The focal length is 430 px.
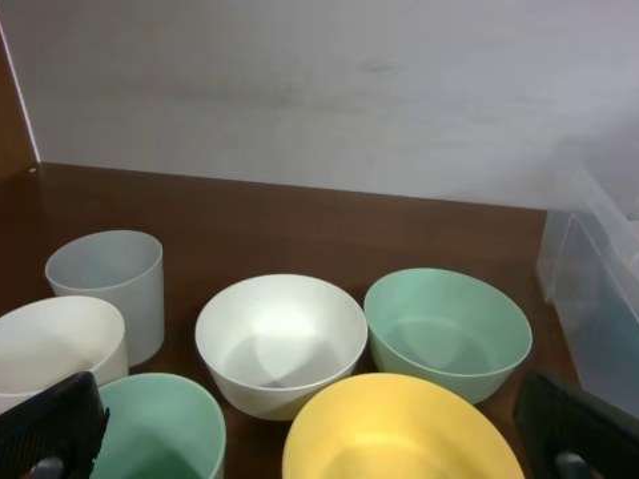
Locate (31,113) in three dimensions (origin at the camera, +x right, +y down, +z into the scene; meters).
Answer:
(-0.441, -0.192, 0.650)

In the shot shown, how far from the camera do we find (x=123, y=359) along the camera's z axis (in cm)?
23.3

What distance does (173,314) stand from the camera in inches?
14.85

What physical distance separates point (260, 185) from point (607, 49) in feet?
1.524

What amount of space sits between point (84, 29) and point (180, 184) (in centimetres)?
24.0

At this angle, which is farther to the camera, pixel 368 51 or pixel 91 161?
pixel 91 161

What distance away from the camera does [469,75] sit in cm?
53.5

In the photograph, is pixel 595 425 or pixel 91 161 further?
pixel 91 161

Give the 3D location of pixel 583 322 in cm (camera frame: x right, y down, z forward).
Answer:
(19.8, 6.2, 32.3)

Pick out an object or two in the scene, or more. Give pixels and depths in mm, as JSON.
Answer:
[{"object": "yellow bowl", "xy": [400, 433], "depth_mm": 265}]

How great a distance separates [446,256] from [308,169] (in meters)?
0.245

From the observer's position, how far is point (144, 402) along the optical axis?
210 millimetres

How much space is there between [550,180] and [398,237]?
0.239m

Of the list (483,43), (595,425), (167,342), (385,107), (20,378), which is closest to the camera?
(595,425)

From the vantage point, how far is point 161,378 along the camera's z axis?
207mm

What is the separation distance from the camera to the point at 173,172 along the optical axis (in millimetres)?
661

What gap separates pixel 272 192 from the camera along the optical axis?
2.030 ft

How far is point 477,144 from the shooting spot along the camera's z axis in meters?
0.573
